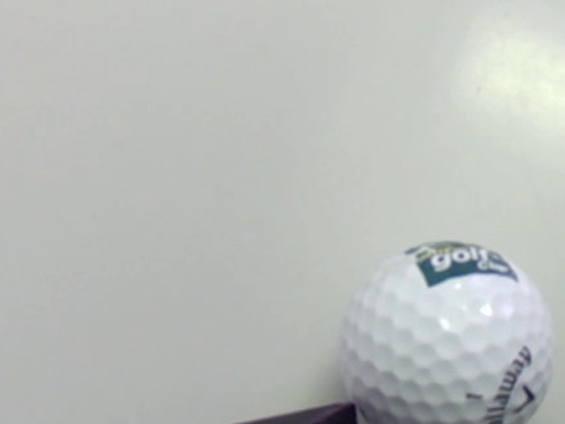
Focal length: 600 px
Could you check which is nearer to the camera, the surface at [445, 17] or the surface at [209, 423]? Return JSON. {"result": "surface at [209, 423]"}
Estimate the distance that separates the surface at [209, 423] and the surface at [203, 111]. Give it in cm. Return JSON. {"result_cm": 8.4}
What's the 3D distance the surface at [134, 292] to the surface at [179, 317] in cm? Return JSON. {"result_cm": 1.5}
Tell me if the surface at [52, 92] is nearer to the camera than 40 cm. Return JSON. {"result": true}
